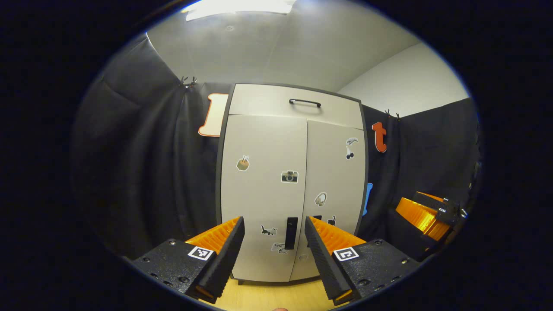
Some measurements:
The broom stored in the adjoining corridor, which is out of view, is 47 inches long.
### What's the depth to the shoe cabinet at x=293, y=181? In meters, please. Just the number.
0.427

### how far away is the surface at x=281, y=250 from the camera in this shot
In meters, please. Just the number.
0.398

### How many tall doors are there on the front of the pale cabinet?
Two doors

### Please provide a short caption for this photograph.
A robotic gripper with orange ribbed fingers faces a pale cabinet decorated with stickers.

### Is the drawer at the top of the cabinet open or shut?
The drawer at the top of the cabinet is shut.

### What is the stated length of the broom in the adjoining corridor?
47 inches

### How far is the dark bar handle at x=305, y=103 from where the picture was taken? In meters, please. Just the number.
0.490

